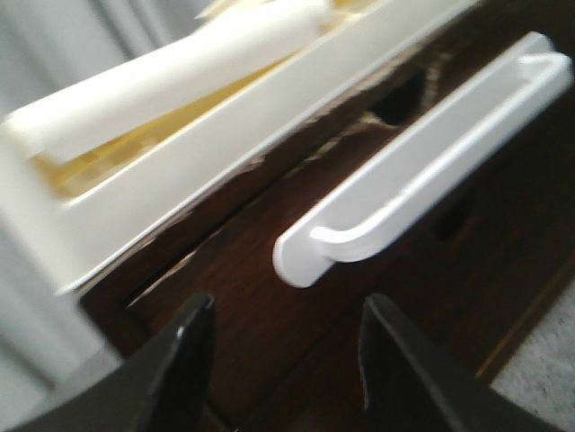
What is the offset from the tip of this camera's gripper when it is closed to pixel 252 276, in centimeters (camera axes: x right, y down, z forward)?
(-1.5, 0.2, 8.1)

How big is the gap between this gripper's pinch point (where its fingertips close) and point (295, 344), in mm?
101

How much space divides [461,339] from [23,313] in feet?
1.963

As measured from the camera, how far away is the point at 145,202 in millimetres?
183

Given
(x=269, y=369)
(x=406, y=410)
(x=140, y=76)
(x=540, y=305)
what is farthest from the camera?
(x=540, y=305)

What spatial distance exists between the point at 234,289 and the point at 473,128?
0.153 metres

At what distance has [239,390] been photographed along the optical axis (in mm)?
198

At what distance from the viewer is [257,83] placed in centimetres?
20.1

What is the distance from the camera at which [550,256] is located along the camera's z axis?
0.296 m

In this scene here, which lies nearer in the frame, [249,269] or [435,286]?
[249,269]

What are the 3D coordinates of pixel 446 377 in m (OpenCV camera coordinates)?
(0.026, 0.030, 0.074)

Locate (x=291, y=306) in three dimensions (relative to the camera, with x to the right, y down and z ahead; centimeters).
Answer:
(0.2, 5.1, 20.7)

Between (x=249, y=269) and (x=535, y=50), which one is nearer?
(x=249, y=269)

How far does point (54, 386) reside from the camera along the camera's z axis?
0.646m

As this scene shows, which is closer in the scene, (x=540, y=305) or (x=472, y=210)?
(x=472, y=210)

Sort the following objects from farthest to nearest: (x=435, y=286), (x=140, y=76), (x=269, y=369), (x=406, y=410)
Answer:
(x=435, y=286), (x=269, y=369), (x=140, y=76), (x=406, y=410)

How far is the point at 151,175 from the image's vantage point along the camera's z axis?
18.3 centimetres

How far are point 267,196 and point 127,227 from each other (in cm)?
6.0

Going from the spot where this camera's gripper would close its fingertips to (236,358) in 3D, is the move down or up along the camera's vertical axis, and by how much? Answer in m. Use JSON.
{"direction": "down", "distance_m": 0.038}

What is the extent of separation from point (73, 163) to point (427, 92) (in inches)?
6.91

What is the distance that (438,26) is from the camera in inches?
9.39

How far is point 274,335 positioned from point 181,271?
55mm

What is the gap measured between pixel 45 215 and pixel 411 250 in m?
0.175

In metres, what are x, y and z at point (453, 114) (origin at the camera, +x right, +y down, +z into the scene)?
(0.087, -0.044, 0.234)

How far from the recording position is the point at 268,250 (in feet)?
0.655

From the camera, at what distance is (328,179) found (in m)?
0.212

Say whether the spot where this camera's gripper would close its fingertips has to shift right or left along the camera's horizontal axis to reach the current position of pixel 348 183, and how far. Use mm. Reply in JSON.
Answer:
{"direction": "right", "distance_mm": 29}
